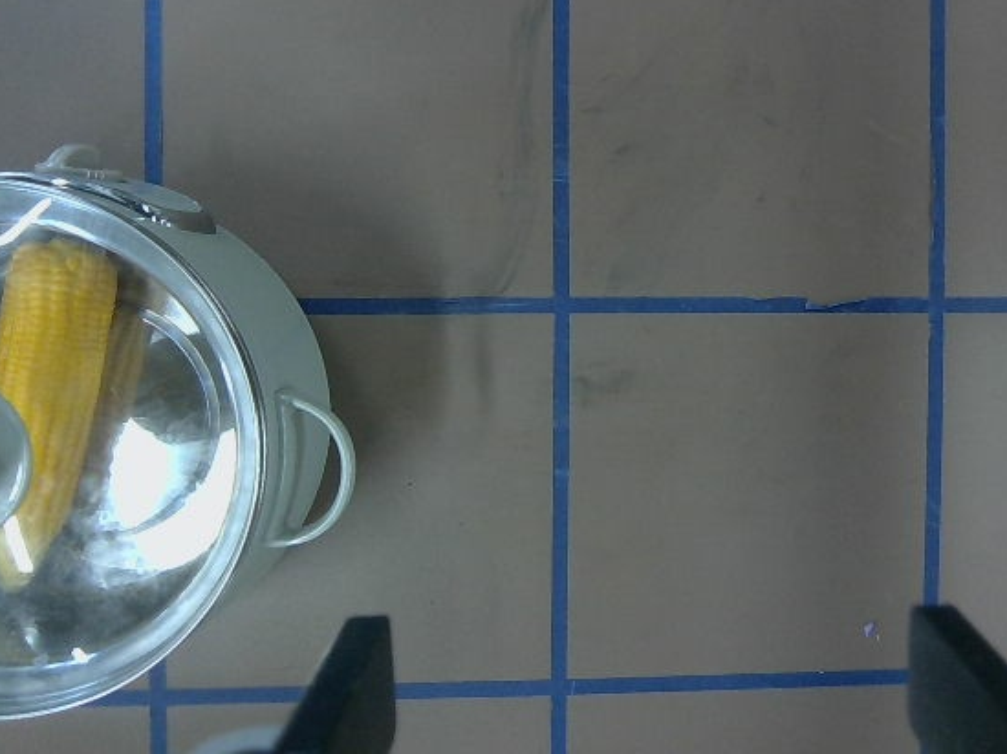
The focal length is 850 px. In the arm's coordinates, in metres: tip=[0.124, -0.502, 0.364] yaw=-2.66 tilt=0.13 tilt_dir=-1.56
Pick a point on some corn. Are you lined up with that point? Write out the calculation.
Corn: at (48, 387)
Where the gripper would land: (569, 420)
Gap right in the image ≈ -0.259 m
Gap up in the image ≈ 0.034 m
Image right, in the arm's axes = (cos(yaw), sin(yaw)) = (cos(-2.66), sin(-2.66)) = (-0.886, -0.463)
Image up, in the arm's axes = (-sin(yaw), cos(yaw)) = (0.463, -0.886)
Move = gap right * image right + gap up * image up = -0.259 * (-0.886, -0.463) + 0.034 * (0.463, -0.886) = (0.245, 0.090) m
New position = tip + move = (0.124, -0.502) + (0.245, 0.090) = (0.369, -0.412) m
Length of the move = sqrt(0.245^2 + 0.090^2) = 0.261 m
Lined up (within 0.02 m)? 0.261 >= 0.02, so no
